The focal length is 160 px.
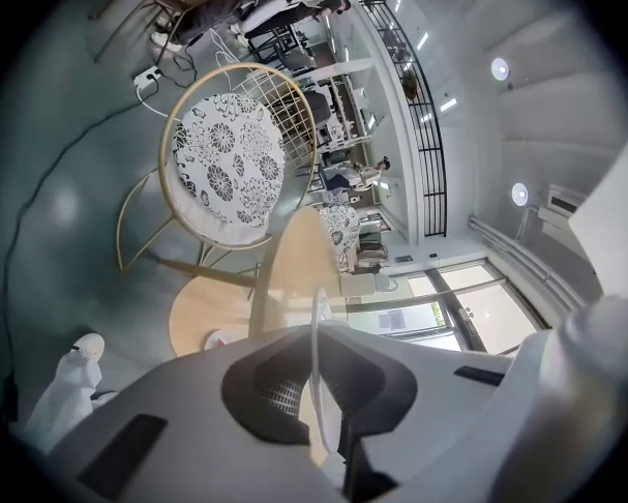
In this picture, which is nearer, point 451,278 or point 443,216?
point 451,278

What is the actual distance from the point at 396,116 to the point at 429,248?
3.450 meters

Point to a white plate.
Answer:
(316, 367)

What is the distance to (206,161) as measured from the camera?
0.950 feet

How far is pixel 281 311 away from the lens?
148mm

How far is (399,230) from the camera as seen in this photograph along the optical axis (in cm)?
460.3

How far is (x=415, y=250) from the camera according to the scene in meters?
3.704

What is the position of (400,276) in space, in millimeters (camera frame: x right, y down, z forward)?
(2122, 627, 3512)

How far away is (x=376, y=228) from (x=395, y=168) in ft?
6.195

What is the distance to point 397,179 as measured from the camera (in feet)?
12.991

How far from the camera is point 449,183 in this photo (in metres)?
3.266

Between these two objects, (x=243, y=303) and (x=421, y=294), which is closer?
(x=243, y=303)

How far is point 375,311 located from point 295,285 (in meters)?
3.353

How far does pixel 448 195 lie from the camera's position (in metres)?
3.385

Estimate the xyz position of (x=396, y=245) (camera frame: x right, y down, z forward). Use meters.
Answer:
(2.371, -0.159, 4.169)

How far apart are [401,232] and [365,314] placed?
289.9cm

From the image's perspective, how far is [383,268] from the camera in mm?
3559
